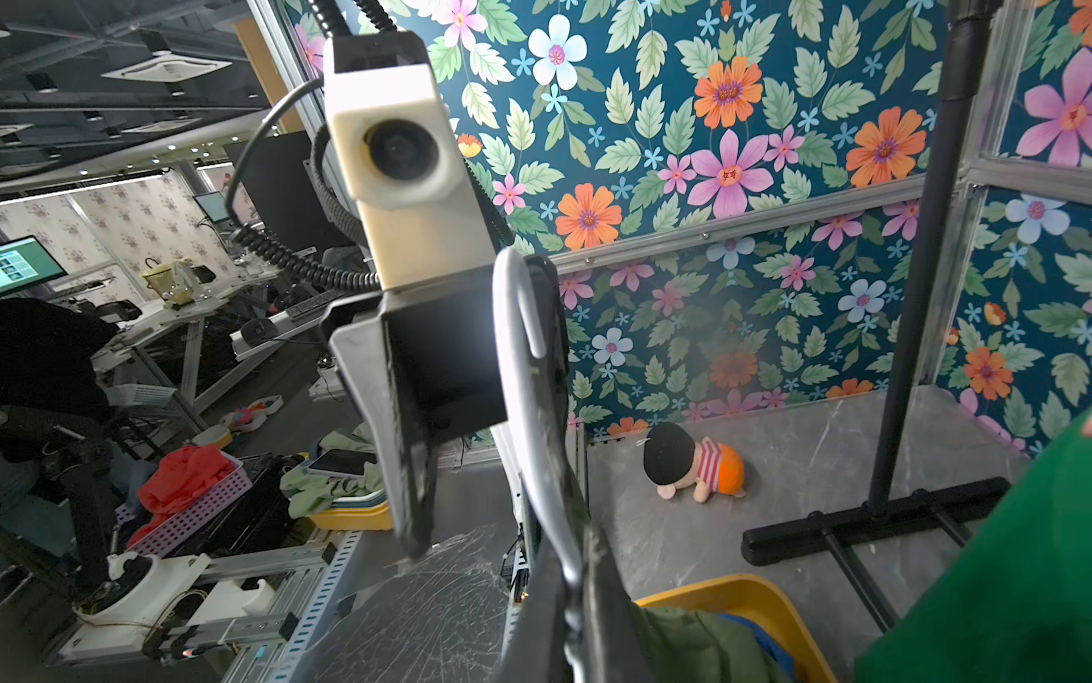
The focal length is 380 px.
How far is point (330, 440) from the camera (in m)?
0.857
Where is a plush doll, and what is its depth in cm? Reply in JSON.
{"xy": [680, 463], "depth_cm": 68.1}
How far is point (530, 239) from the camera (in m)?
0.715
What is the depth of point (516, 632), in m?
0.065
